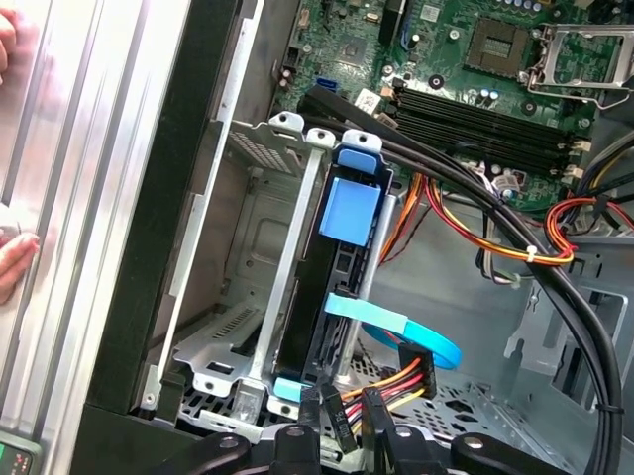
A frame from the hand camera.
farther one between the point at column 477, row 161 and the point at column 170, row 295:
the point at column 477, row 161
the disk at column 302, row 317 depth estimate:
18.0 cm
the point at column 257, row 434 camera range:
16.4 cm
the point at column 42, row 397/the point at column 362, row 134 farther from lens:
the point at column 42, row 397
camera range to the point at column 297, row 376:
18.0 cm
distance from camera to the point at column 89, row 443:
16.3 cm
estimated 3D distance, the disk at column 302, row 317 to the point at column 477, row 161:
20.2 cm
